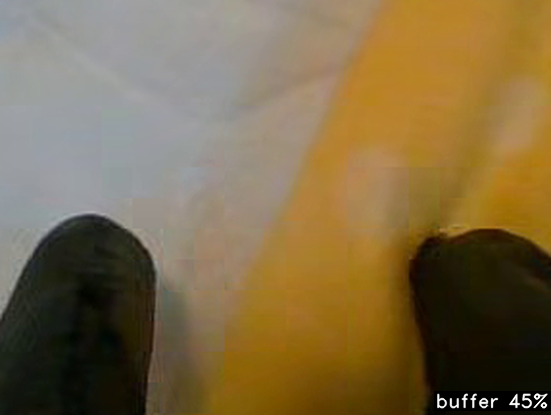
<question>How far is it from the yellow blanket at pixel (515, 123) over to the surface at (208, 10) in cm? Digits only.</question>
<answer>5.6</answer>
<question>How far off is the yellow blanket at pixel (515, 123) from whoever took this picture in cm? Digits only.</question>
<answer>10.8</answer>
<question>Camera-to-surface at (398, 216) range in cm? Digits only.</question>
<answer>10.6</answer>
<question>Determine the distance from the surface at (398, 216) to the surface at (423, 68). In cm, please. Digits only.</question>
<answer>2.2</answer>
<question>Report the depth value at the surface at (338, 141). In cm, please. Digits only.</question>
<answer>11.1</answer>
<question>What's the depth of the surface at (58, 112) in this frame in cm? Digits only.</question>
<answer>12.9</answer>
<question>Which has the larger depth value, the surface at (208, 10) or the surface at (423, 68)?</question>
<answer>surface at (208, 10)</answer>
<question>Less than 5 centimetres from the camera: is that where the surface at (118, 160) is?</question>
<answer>No.</answer>
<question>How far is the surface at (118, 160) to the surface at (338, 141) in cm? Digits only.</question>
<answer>3.7</answer>
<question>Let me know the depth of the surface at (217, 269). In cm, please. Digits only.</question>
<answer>11.6</answer>
